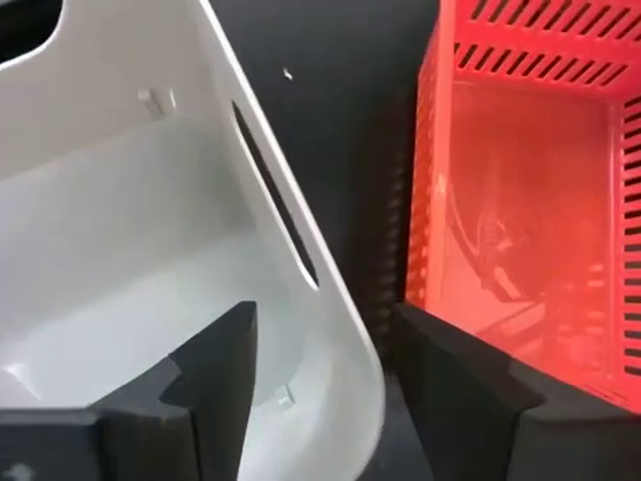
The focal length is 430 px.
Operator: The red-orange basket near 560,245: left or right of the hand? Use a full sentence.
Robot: With respect to the fingers, the red-orange basket near 560,245 is located on the right.
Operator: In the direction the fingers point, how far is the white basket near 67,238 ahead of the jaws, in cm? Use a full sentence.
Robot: The fingertips would draw level with the white basket near 67,238 after a forward move of 7.2 cm.
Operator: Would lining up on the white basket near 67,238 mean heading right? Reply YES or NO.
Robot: NO
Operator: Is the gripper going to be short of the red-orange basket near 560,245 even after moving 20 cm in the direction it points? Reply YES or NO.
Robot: NO
